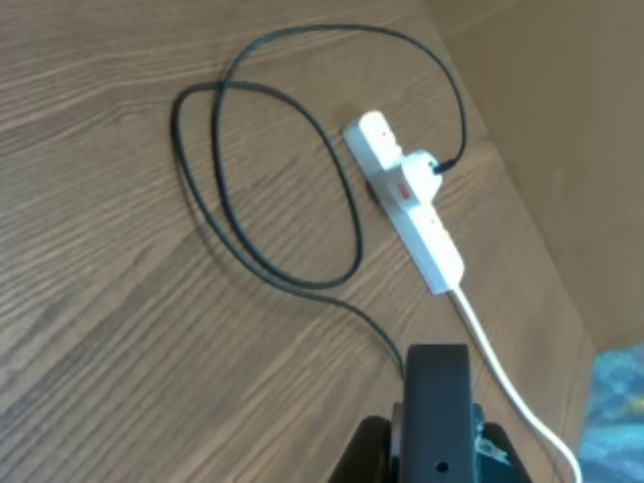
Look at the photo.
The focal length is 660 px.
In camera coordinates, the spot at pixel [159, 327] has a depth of 44.0 cm.
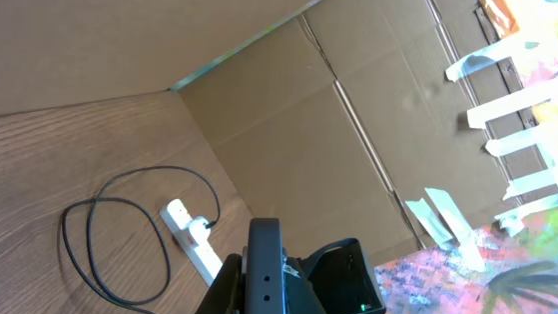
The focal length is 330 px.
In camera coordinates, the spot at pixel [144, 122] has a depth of 76.5 cm.
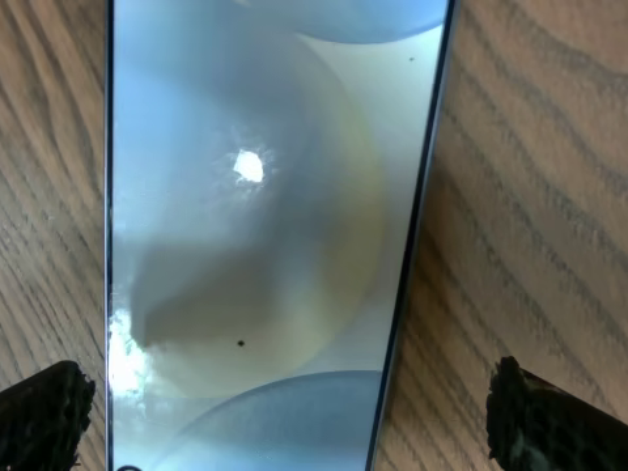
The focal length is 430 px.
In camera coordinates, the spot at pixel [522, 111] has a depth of 10.6 cm.
